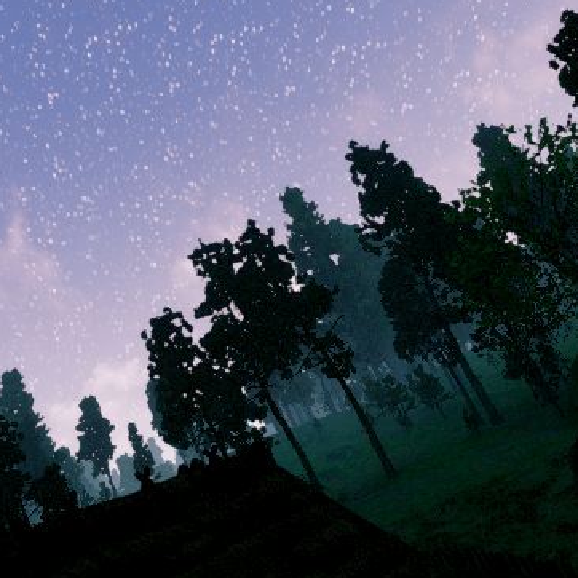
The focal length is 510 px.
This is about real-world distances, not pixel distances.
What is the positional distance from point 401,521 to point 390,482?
23930mm

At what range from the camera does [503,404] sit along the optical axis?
73605 millimetres

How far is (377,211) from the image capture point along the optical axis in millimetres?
73641

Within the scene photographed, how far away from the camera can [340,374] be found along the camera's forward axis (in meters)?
60.3

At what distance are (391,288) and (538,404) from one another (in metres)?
23.6

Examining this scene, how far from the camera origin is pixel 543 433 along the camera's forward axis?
47273 mm

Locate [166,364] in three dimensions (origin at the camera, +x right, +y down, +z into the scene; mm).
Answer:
(-14597, 9058, 59954)

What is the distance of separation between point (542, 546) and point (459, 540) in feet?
24.0

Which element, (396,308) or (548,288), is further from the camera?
(396,308)

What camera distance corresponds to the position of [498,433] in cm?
6086

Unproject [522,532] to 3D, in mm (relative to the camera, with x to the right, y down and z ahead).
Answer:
(9611, 10047, 21570)

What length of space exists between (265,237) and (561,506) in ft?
159

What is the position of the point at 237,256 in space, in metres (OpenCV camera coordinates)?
(-6.89, -4.31, 67.24)

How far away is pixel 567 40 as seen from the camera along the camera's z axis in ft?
135

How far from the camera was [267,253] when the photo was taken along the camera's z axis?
69423 millimetres

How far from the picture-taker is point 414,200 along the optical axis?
69.7 m

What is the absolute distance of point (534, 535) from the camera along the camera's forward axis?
20.2 metres

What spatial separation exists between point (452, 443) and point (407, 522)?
3291cm

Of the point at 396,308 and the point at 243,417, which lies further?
the point at 396,308

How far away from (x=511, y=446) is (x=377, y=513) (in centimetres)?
1331
